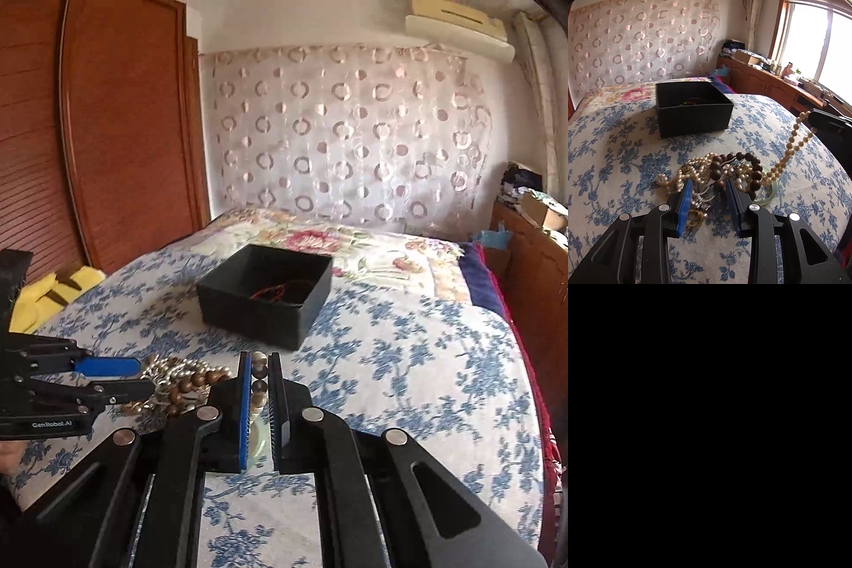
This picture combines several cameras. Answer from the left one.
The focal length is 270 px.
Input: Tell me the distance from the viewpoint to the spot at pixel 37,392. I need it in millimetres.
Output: around 104 millimetres
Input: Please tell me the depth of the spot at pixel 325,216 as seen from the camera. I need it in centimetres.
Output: around 216.7 centimetres
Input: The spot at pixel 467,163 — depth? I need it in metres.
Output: around 1.532 metres
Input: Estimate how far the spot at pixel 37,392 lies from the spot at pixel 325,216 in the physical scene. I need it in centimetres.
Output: around 221.2 centimetres
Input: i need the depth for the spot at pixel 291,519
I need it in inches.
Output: around 5.2 inches
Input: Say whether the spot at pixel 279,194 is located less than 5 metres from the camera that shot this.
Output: yes
